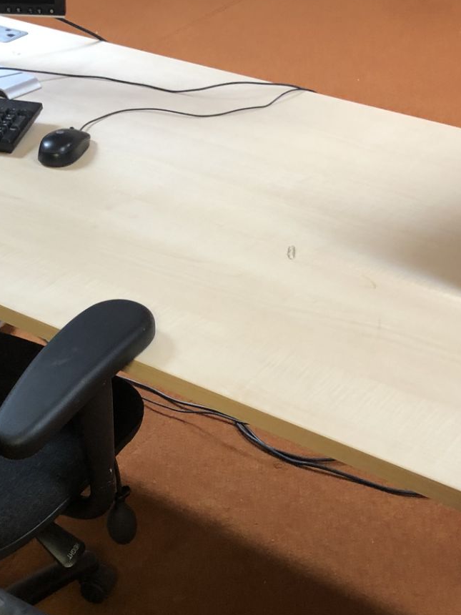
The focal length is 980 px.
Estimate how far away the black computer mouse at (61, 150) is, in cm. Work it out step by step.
Endpoints: (38, 147), (88, 147)
Actual size: about 7.2 cm
Size in the image = 88 - 38 = 50 px
Distance from the camera = focal length * actual size / size in the image = 980 * 7.2 / 50 = 141.1 cm
